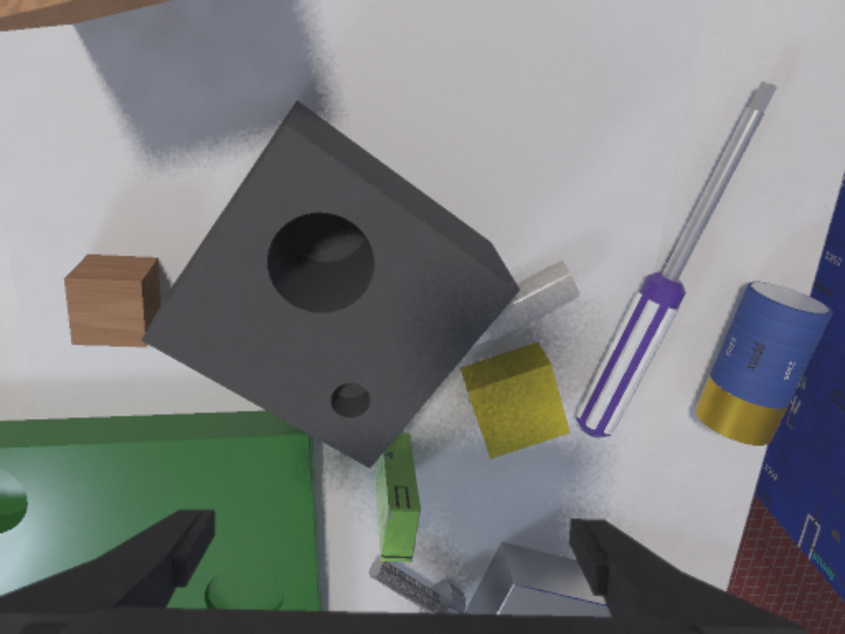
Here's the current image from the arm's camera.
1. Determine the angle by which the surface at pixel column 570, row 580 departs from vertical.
Approximately 0°.
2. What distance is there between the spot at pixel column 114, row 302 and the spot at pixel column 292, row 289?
Approximately 6.5 cm.
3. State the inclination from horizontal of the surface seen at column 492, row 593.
Approximately 90°.
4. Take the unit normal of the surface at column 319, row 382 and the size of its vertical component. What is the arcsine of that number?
Approximately 90°.
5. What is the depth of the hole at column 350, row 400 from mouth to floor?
Approximately 1.4 cm.
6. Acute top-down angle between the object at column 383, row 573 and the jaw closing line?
Approximately 40°.
